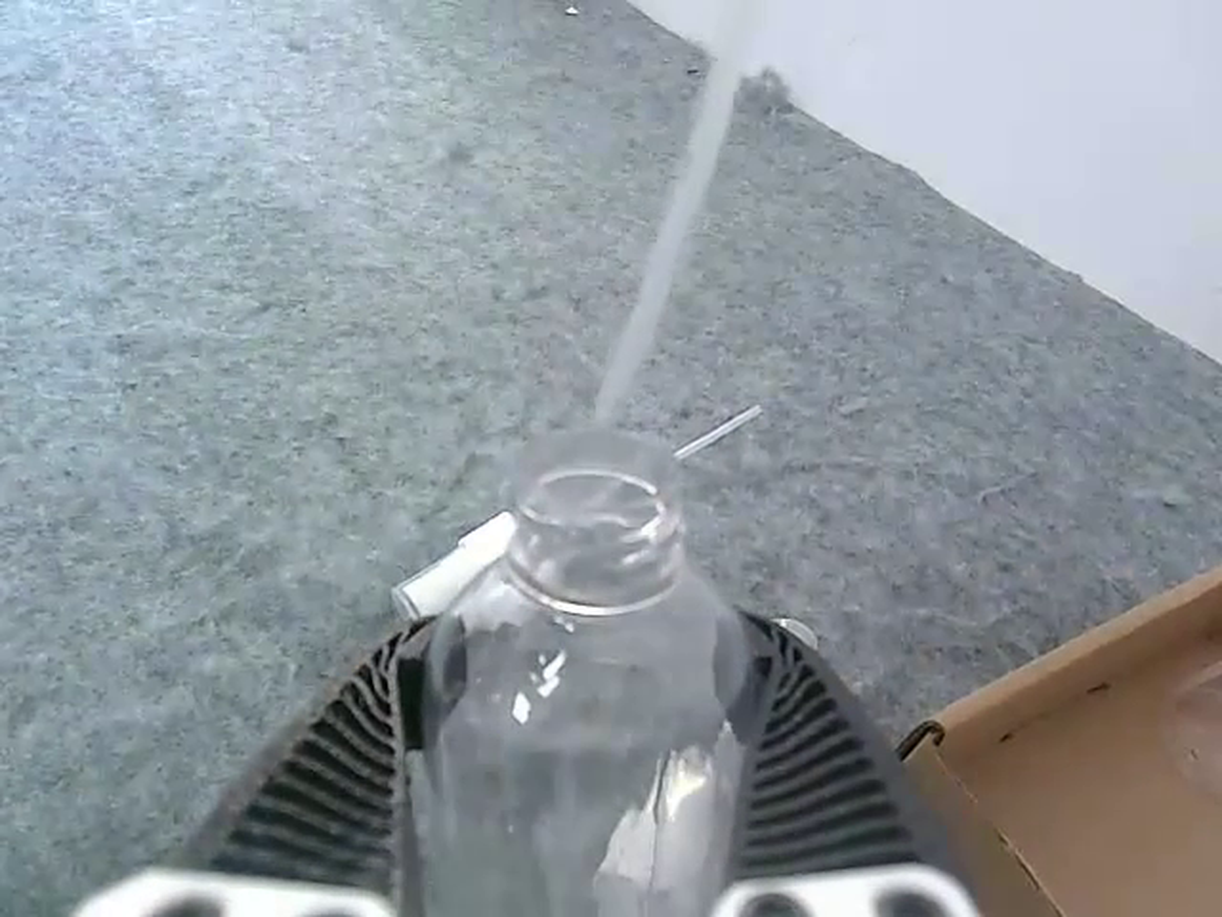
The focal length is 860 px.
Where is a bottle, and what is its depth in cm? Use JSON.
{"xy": [592, 717], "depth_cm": 11.8}
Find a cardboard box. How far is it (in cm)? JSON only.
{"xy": [1072, 807], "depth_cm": 23.0}
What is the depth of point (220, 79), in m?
0.38
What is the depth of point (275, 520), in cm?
25.5
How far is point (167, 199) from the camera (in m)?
0.33
